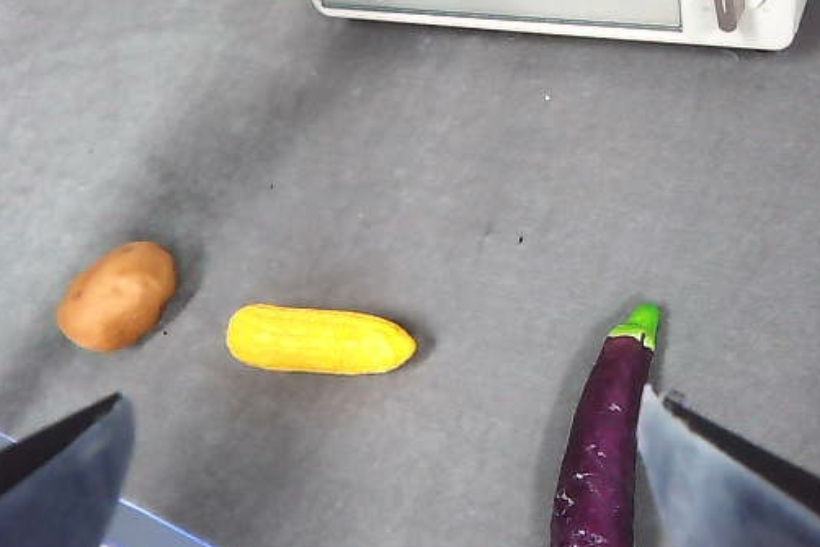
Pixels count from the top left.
More than 20mm wide: is that true of the corn? True or false?
Answer:
true
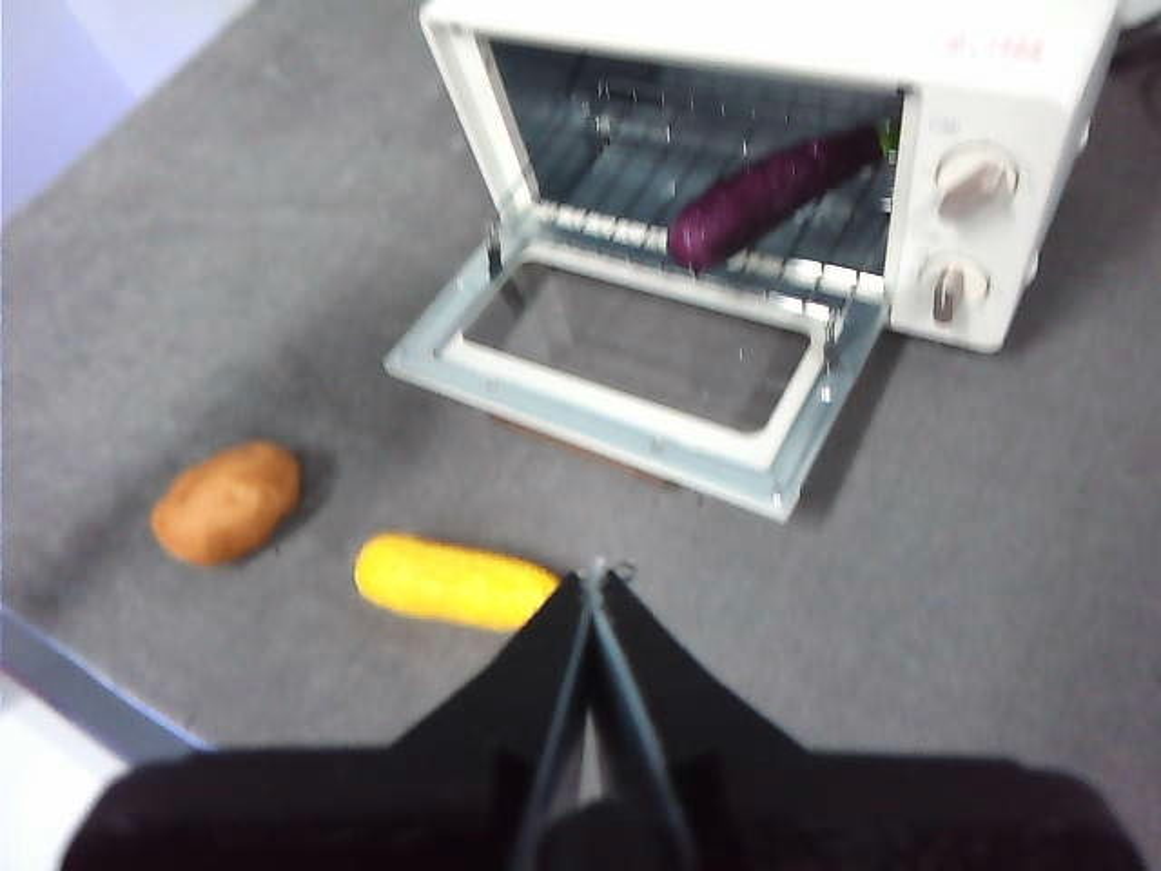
More than 90mm wide: is that true of the eggplant? True or false?
Answer:
false
